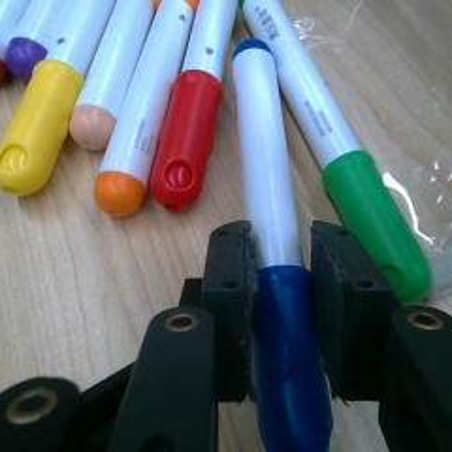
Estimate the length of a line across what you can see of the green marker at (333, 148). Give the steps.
Physical span ≈ 1.4 cm
Opposite edges: (316, 158), (354, 137)
Span in the image = √((354 - 316)² + (158 - 137)²) = 43 px
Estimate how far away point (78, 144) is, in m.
0.14
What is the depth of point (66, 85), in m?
0.14
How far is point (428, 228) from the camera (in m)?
0.14
